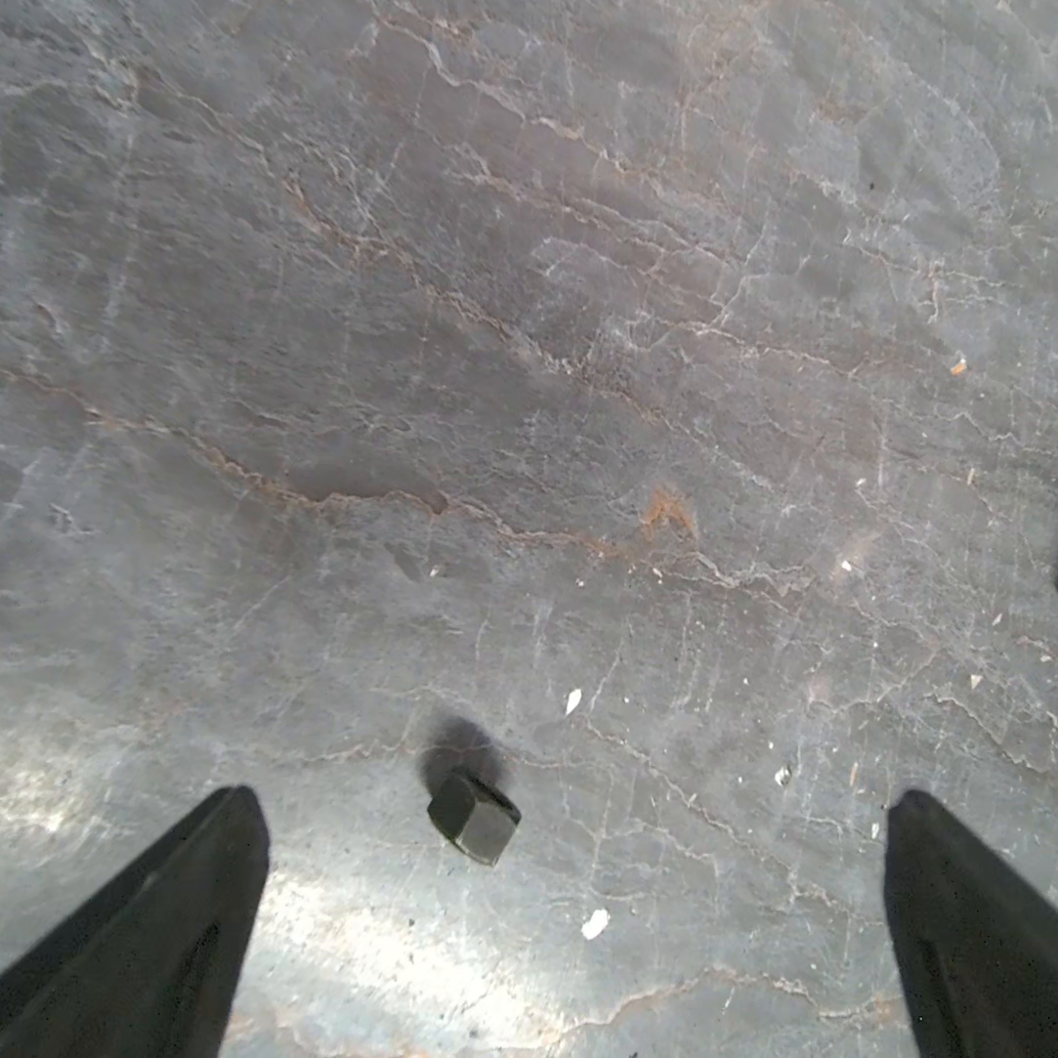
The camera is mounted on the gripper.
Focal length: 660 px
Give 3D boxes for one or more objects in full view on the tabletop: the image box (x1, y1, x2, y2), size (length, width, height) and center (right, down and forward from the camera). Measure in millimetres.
- small black cube: [428, 767, 521, 865]; [18, 14, 21]; [-15, 62, 173] mm

